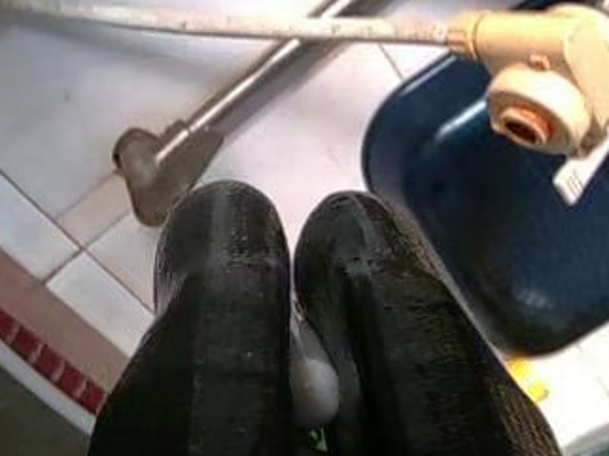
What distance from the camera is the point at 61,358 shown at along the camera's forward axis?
45.8cm

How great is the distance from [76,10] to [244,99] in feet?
0.359

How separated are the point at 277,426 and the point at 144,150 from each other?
15.55 inches

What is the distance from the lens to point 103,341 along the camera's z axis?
1.718 ft

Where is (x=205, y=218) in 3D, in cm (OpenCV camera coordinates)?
(-1.2, -0.1, 9.0)

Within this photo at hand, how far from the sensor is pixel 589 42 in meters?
0.298

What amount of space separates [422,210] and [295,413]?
0.449 metres

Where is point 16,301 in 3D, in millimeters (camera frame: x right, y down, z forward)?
(-176, 45, 452)

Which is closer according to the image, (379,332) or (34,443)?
(379,332)

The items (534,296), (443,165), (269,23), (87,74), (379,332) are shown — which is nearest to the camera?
(379,332)

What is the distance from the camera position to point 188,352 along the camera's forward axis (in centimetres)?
6.4

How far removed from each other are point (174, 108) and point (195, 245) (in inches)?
15.48

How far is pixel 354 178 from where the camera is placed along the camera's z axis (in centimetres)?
53.2

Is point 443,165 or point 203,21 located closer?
point 203,21

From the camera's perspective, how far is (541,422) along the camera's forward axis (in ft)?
0.221

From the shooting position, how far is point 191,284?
7.3 centimetres

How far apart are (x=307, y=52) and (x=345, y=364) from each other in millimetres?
398

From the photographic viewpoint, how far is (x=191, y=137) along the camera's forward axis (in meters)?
0.413

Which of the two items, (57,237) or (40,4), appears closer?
(40,4)

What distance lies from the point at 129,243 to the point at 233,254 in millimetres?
437

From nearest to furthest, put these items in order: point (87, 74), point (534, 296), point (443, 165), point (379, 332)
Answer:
point (379, 332) → point (87, 74) → point (443, 165) → point (534, 296)

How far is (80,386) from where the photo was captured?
0.457 meters

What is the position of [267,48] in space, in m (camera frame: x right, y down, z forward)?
(-0.023, -0.108, 0.452)
